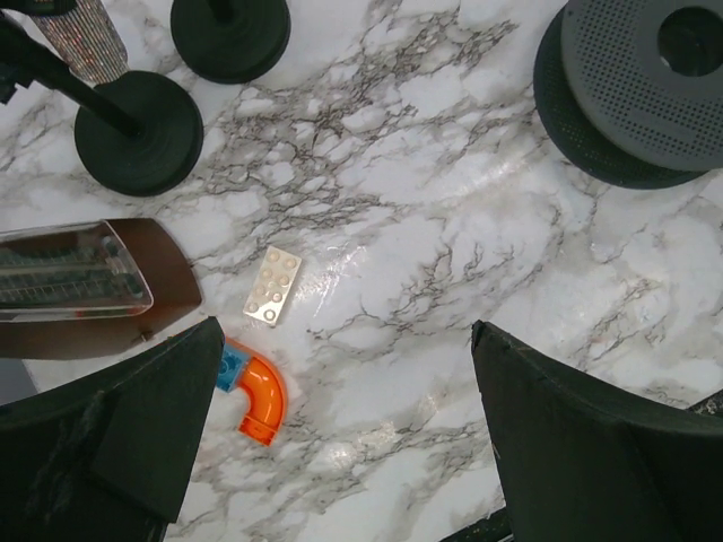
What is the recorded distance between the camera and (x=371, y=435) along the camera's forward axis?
0.396 m

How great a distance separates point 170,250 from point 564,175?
358mm

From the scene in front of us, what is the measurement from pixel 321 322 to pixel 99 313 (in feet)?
0.573

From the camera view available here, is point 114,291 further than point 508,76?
No

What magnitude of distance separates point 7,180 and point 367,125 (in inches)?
13.53

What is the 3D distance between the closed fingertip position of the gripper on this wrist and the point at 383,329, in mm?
252

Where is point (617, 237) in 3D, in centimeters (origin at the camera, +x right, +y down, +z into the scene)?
(22.8, -3.5, 39.5)

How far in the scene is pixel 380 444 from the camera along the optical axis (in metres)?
0.395

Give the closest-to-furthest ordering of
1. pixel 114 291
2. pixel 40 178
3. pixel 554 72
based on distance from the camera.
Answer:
pixel 114 291
pixel 554 72
pixel 40 178

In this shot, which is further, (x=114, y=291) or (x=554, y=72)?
(x=554, y=72)

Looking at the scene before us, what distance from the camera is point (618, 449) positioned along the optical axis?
0.065 m

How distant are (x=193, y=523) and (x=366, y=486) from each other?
161 millimetres

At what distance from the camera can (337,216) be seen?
1.322ft

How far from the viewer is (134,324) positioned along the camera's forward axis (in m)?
0.348

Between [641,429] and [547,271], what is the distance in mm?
358

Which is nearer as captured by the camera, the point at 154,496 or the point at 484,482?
the point at 154,496

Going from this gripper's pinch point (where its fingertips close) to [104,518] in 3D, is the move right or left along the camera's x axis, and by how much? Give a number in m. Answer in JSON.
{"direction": "left", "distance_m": 0.044}

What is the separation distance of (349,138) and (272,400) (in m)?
0.245

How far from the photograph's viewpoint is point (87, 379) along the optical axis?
3.72 inches

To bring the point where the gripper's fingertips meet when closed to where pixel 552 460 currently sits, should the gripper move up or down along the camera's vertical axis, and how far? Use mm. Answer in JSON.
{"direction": "down", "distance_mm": 18}

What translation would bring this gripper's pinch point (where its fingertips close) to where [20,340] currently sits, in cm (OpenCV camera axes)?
(-20.5, 2.1, 12.0)

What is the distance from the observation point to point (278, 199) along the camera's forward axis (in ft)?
1.330

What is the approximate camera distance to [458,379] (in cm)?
39.5

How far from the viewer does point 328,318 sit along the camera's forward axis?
40.0 centimetres

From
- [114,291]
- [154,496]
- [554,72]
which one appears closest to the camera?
[154,496]

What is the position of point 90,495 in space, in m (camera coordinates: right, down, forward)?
(-0.050, 0.040, 0.079)

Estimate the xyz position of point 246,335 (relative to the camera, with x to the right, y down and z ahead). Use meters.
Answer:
(-0.107, 0.054, 0.402)
